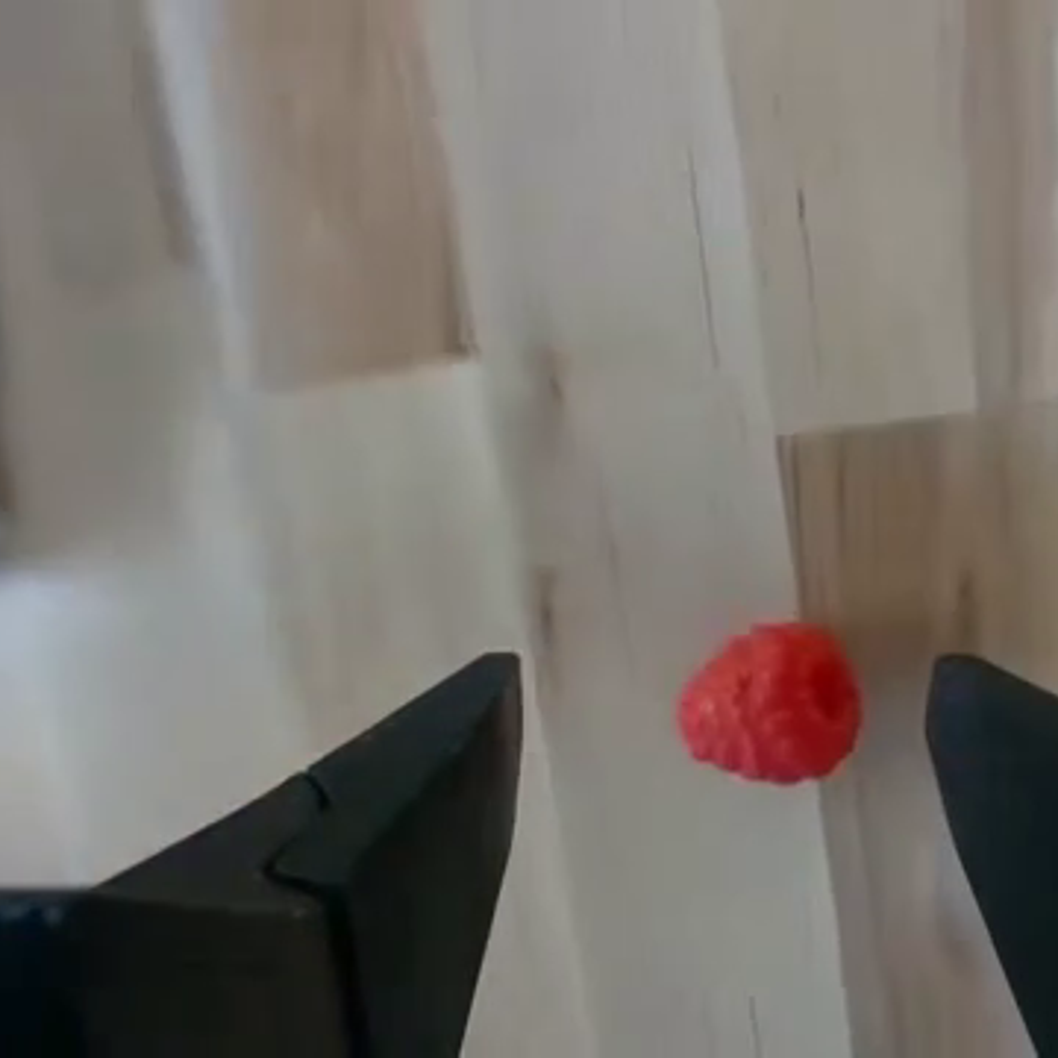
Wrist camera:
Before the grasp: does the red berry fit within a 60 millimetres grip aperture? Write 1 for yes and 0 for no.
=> 1
